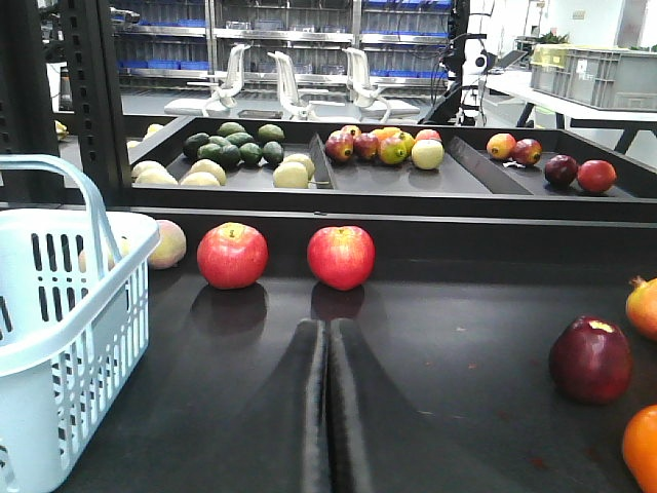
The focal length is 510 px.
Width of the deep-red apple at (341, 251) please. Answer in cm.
9.6 centimeters.

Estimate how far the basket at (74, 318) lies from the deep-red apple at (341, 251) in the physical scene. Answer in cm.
39.3 centimeters.

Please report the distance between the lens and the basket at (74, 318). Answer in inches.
14.5 inches.

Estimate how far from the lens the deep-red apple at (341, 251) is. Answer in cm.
70.4 centimeters.

